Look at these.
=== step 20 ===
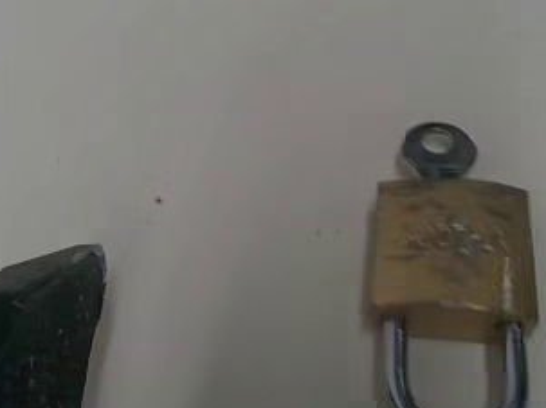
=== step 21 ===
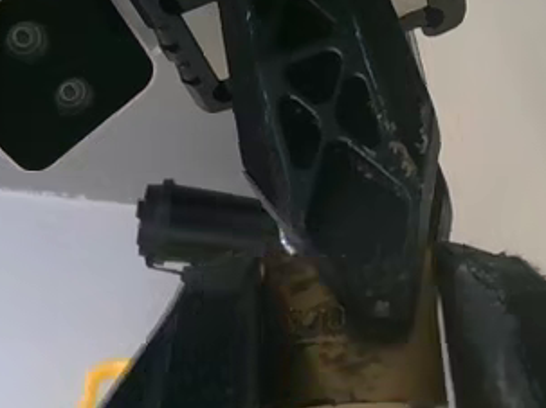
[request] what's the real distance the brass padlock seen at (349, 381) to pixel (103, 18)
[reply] 100 mm
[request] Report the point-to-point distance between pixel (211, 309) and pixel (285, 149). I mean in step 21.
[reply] 27 mm
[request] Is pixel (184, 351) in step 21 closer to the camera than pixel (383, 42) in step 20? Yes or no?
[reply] Yes
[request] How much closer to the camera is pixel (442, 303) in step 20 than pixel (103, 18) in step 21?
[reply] 52 mm
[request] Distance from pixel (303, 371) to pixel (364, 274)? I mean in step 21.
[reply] 14 mm
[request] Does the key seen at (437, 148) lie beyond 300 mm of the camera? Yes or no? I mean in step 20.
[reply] No
